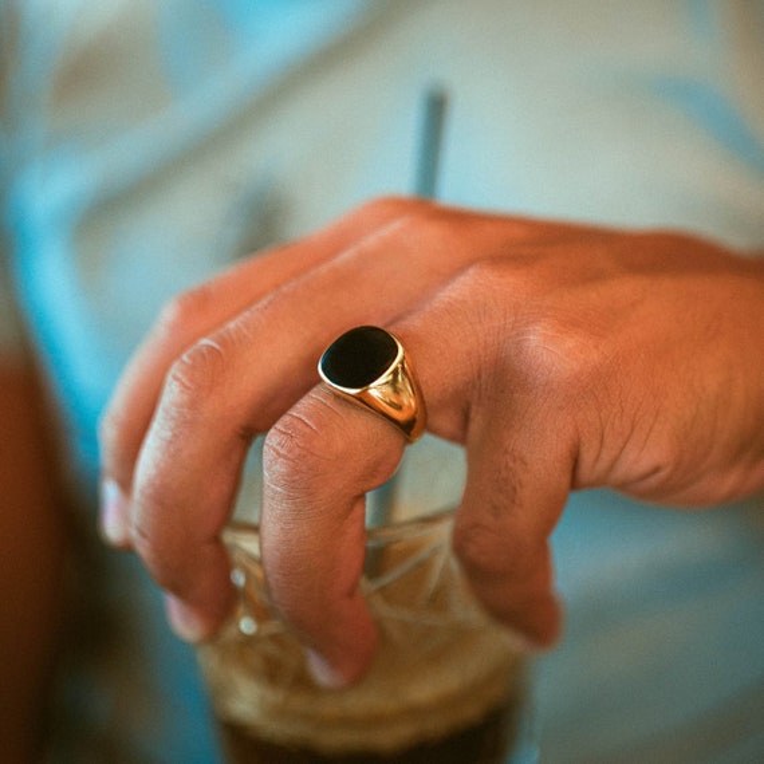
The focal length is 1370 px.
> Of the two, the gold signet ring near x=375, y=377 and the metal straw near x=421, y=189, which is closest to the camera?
the gold signet ring
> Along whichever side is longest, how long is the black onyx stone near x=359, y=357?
approx. 0.6 in
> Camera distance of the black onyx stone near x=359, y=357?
approx. 9.7 in
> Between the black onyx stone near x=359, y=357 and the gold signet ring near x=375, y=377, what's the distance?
approx. 0.2 in
